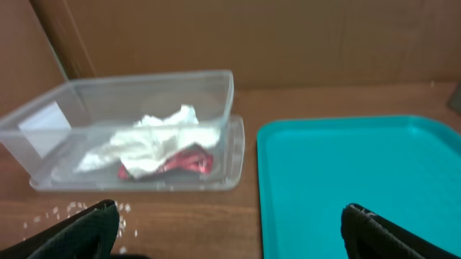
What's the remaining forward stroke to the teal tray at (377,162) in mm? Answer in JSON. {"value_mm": 210}
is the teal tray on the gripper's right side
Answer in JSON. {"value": true}
